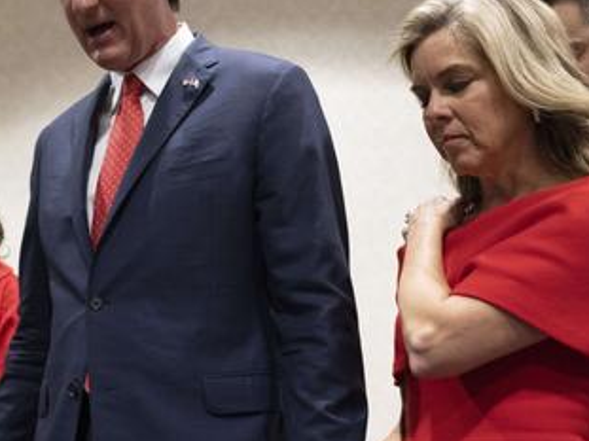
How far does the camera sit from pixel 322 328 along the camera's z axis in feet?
4.83

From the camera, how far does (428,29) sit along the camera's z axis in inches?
59.8

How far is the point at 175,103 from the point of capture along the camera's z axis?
5.29 feet

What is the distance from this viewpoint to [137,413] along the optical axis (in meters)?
1.48

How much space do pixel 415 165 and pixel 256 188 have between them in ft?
9.01

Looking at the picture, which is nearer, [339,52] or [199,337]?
[199,337]

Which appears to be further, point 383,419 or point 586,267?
point 383,419

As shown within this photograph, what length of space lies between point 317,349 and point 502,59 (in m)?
0.44

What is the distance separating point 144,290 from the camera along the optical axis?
4.96 feet

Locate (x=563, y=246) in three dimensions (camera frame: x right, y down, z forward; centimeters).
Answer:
(31, 3, 135)

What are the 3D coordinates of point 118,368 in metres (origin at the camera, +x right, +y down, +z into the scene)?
(-0.24, 0.20, 1.50)

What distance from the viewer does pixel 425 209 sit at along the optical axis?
1.58m

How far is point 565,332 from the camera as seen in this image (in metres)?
1.32

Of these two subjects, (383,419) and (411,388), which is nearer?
(411,388)

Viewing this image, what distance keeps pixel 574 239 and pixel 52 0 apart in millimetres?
3658

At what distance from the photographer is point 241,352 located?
58.8 inches

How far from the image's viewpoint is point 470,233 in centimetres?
148

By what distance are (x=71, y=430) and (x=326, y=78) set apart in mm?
2995

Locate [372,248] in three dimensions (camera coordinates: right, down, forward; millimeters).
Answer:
(285, 105, 4208)

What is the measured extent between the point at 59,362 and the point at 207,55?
502 mm

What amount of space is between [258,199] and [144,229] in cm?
16
